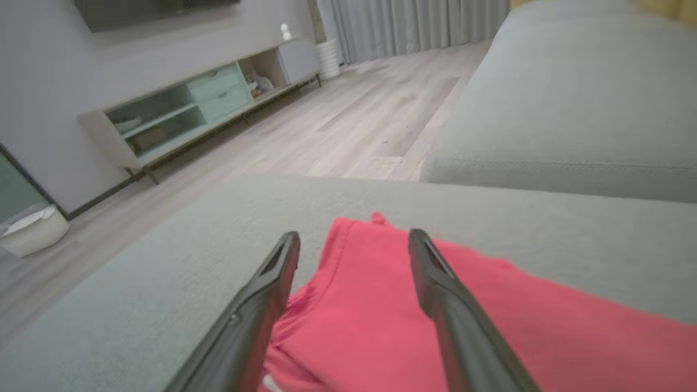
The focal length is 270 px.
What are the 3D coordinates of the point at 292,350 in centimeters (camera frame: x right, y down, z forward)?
(-3.0, 7.0, 13.9)

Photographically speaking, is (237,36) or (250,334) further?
(237,36)

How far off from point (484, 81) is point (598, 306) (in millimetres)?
652

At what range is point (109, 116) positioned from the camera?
1.613m

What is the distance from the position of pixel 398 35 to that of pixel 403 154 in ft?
8.833

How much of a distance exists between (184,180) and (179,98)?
2.138ft

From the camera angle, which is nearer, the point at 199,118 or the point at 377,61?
the point at 199,118

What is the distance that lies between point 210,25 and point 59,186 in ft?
5.169

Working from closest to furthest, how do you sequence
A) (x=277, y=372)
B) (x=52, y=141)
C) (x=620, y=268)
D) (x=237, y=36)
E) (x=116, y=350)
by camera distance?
(x=277, y=372), (x=620, y=268), (x=116, y=350), (x=52, y=141), (x=237, y=36)

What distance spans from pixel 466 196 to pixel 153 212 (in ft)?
5.244

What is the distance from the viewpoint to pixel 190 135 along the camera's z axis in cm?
179.7

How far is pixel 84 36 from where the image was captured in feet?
4.863

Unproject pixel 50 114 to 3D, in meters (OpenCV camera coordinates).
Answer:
(-1.685, -0.583, 1.422)

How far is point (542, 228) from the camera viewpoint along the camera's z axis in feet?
0.711

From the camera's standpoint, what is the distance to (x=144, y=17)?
1.666 metres

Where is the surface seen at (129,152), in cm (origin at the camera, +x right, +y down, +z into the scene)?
(-132.0, -39.1, 157.7)

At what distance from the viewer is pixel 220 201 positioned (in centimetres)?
42.8

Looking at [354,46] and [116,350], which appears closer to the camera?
[116,350]

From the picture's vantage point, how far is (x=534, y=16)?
1214mm

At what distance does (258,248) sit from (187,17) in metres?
2.507

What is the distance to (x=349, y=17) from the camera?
10.562 feet

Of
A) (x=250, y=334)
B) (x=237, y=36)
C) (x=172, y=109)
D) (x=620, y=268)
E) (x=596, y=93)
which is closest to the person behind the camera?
(x=250, y=334)

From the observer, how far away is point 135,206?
59.14 inches
